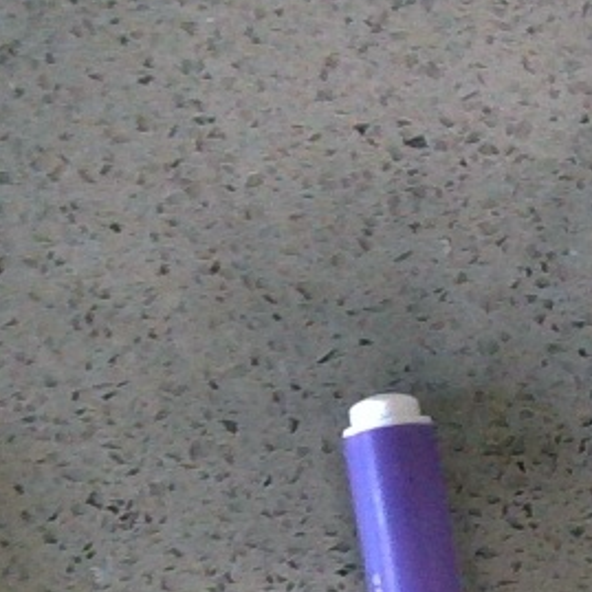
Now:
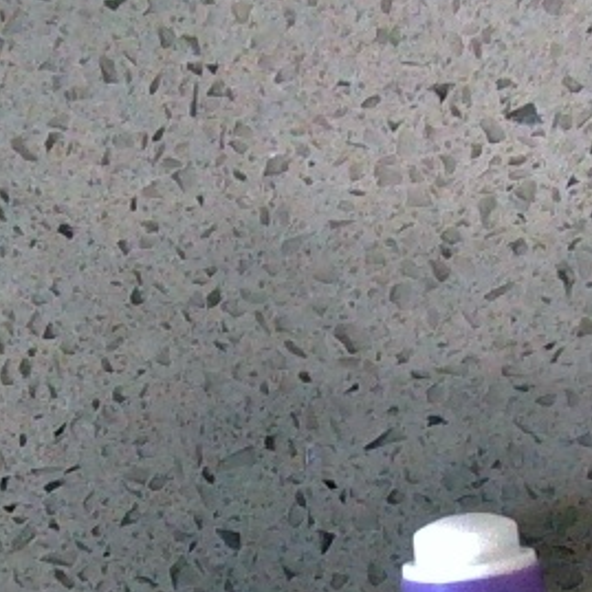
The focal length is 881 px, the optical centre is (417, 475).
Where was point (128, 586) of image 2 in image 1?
[160, 461]
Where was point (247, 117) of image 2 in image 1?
[234, 150]
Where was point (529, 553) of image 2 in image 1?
[427, 419]
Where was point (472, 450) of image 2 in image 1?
[389, 360]
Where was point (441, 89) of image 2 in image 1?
[361, 127]
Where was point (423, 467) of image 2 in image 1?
[357, 373]
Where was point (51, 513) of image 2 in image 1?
[106, 415]
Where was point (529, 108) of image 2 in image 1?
[419, 138]
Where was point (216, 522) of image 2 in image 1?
[219, 416]
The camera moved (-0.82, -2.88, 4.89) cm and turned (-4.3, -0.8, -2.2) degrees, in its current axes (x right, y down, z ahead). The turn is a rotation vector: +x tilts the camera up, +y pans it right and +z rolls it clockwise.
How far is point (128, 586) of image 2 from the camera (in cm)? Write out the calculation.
Same point in image 1: (160, 461)
Lens distortion: small
Without the rotation = (160, 461) rotated by (4.3, 0.8, 2.2) degrees = (174, 385)
Disparity in y = 385 - 586 = -201 px
Pixels from centre = 385 - 475 = -90 px
Depth = (focal length · move down - pixels from centre · move ahead) / disparity = (881 · (-2.88) - (-90) · 4.89) / (-201) = (-2537.28 - (-440.1)) / (-201) = -2097.18 / (-201) = 10.4 cm
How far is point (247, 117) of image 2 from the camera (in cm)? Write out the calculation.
Same point in image 1: (234, 150)
Lens distortion: small
Without the rotation = (234, 150) rotated by (4.3, 0.8, 2.2) degrees = (255, 67)
Disparity in y = 67 - 117 = -50 px
Pixels from centre = 67 - 475 = -408 px
Depth = (focal length · move down - pixels from centre · move ahead) / disparity = (881 · (-2.88) - (-408) · 4.89) / (-50) = (-2537.28 - (-1995.12)) / (-50) = -542.16 / (-50) = 10.8 cm
